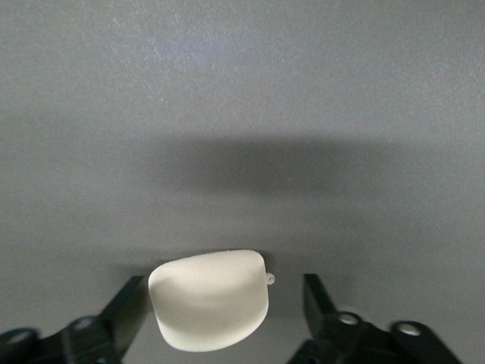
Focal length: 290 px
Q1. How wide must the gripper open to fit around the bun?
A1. 5.9 cm

